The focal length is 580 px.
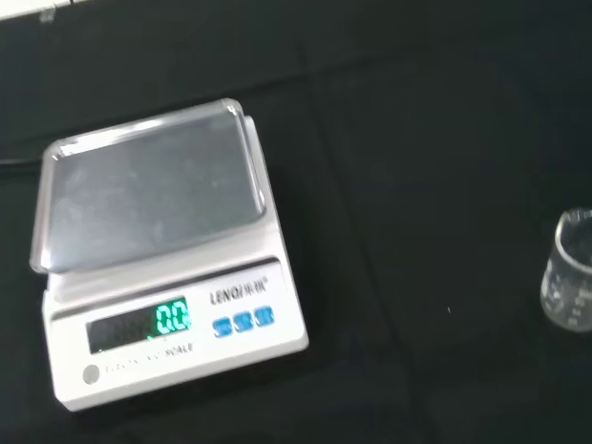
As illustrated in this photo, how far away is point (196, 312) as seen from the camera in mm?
440

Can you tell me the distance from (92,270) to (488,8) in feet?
1.854

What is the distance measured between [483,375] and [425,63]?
385mm

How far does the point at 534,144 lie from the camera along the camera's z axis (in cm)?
55.6

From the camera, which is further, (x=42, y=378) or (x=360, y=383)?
(x=42, y=378)

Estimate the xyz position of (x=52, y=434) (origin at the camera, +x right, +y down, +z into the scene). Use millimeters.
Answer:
(-179, 157, 433)

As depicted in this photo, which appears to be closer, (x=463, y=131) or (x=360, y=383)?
(x=360, y=383)

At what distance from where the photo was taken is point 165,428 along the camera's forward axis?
0.423m

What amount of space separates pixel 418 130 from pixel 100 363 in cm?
37.0

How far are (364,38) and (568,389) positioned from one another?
1.569 ft

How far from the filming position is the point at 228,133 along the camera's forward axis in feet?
1.718

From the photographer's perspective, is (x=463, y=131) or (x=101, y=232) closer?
(x=101, y=232)

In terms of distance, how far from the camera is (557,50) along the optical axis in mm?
648

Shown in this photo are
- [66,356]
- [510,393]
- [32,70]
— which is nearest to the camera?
[510,393]

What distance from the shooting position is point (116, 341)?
0.438 meters

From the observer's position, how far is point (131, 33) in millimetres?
810

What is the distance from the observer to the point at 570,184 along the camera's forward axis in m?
0.516

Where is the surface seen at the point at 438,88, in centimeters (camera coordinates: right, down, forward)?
(15.5, -14.5, 63.4)

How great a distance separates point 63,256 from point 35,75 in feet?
1.366

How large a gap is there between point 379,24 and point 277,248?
0.411 m

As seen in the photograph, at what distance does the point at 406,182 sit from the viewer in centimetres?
54.7

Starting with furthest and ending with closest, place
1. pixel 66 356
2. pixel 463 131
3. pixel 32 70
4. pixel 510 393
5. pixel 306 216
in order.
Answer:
pixel 32 70
pixel 463 131
pixel 306 216
pixel 66 356
pixel 510 393

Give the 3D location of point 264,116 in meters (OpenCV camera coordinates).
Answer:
(-0.035, -0.118, 0.647)
